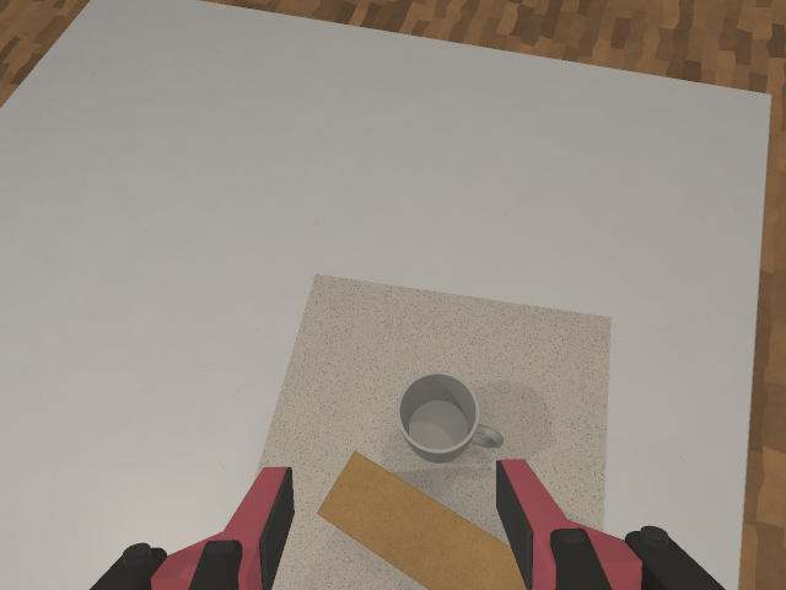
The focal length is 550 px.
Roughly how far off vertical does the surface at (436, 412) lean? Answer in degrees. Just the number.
90
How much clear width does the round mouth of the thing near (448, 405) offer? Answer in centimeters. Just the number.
7.5
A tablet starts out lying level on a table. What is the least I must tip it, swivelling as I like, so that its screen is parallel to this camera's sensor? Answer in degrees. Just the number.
27
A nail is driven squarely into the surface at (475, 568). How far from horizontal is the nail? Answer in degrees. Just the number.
90
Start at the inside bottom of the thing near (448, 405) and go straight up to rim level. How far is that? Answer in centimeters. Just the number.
8.3
